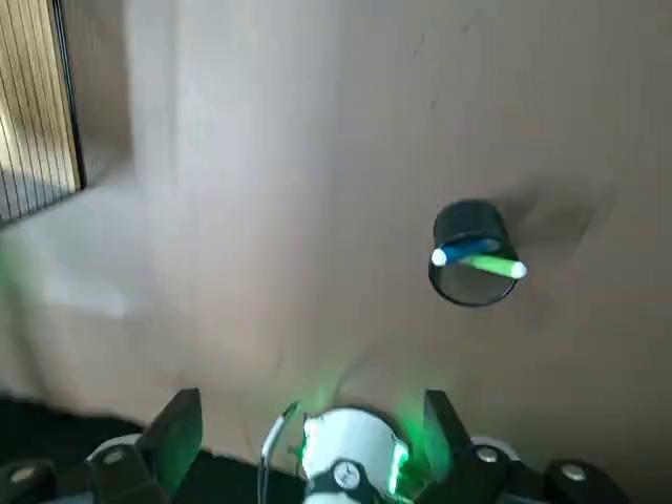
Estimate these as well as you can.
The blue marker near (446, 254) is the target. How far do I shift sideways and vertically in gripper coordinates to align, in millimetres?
Right 116 millimetres; up 25 millimetres.

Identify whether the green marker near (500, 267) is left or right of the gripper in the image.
Right.

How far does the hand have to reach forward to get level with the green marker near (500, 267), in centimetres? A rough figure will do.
25 centimetres.

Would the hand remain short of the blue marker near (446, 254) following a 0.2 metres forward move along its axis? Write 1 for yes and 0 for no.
1

